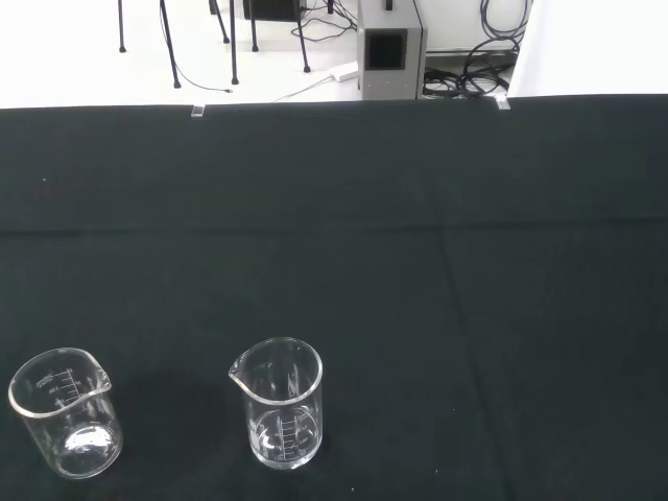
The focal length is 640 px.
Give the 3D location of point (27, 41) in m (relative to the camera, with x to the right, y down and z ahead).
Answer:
(-1.450, -0.989, 3.018)

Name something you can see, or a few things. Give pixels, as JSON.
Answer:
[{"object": "spouted beaker", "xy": [281, 402]}]

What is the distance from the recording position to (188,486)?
1.754 feet

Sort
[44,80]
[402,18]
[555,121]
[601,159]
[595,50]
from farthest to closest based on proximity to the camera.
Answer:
[44,80]
[402,18]
[595,50]
[555,121]
[601,159]

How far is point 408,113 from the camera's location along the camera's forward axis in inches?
40.44

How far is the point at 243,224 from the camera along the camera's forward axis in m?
0.80

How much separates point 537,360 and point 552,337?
0.04m

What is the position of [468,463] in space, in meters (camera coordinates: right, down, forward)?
(0.112, 0.183, 0.551)

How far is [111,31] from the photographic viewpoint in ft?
10.19

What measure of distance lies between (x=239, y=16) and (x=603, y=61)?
217.2 centimetres

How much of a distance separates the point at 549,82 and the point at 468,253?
46.87 inches

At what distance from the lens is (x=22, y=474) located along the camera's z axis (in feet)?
1.78

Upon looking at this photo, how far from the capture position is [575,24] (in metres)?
1.62

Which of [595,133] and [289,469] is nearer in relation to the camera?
[289,469]

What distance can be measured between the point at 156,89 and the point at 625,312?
238.7 cm

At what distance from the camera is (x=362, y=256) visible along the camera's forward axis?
29.86 inches

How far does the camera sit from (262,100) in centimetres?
266.9

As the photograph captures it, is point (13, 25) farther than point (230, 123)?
Yes
